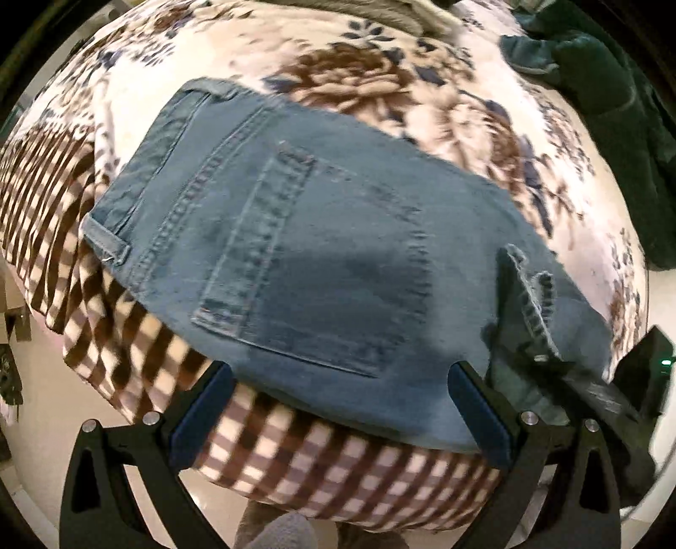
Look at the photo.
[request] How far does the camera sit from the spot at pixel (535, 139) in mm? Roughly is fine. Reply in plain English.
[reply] Somewhere near 290 mm.
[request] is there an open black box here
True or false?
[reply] False
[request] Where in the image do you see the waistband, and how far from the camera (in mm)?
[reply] (144, 169), 151 mm
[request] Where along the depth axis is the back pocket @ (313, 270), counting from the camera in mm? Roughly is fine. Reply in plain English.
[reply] 176 mm, roughly.
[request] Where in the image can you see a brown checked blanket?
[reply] (338, 465)
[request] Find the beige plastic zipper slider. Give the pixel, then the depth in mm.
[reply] I don't see the beige plastic zipper slider anywhere in the frame.
